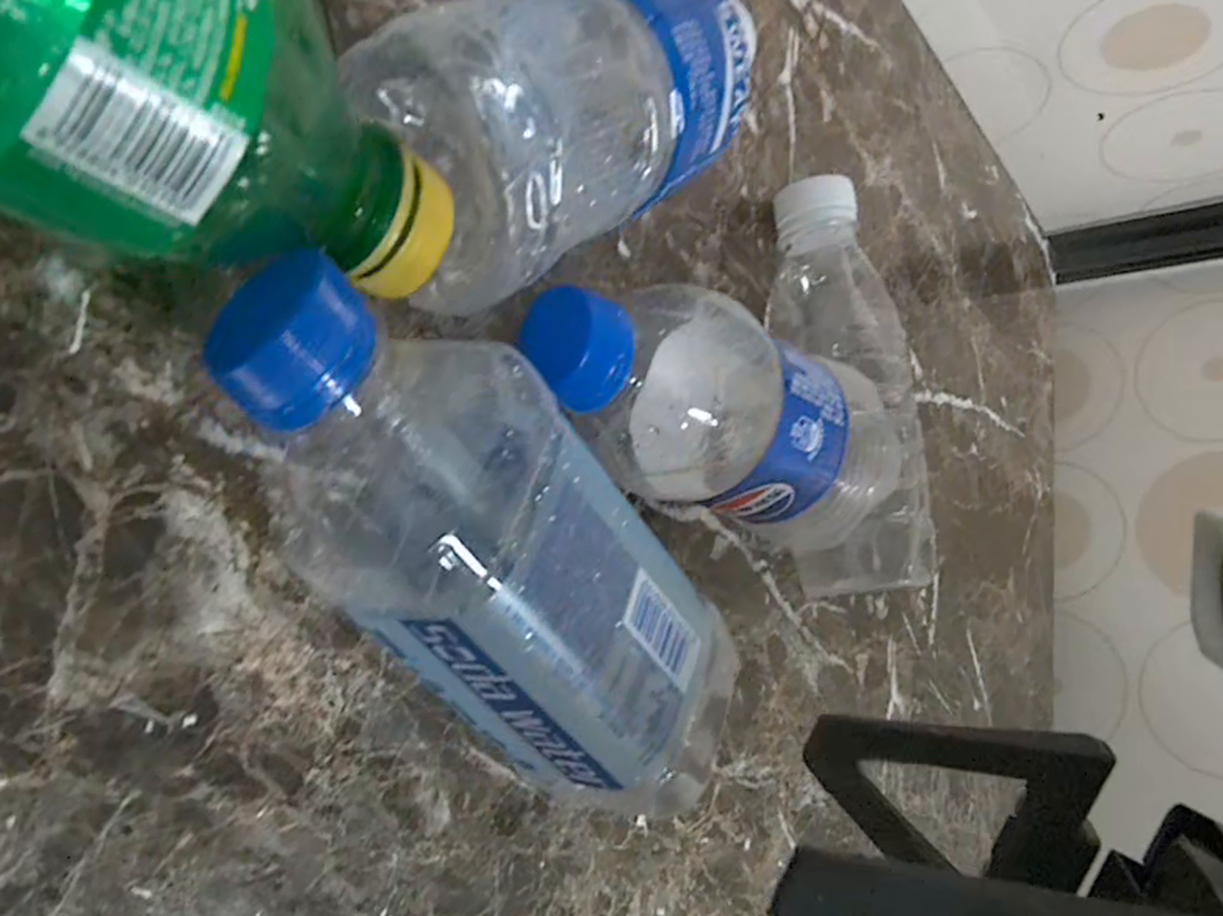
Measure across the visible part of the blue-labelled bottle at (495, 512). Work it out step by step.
Actual span: about 6.0 cm
Endpoints: (381, 641), (570, 429)
Span in the image = sqrt((570 - 381)^2 + (641 - 429)^2) = 284 px
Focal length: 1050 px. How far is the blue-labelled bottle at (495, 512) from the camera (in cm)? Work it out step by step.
Depth = focal length * actual span / span in the image = 1050 * 6.0 / 284 = 22.2 cm
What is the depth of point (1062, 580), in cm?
80.6
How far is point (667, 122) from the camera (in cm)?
26.6
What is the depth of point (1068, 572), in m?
0.803
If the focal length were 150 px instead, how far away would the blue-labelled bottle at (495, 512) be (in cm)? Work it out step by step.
Depth = focal length * actual span / span in the image = 150 * 6.0 / 284 = 3.2 cm
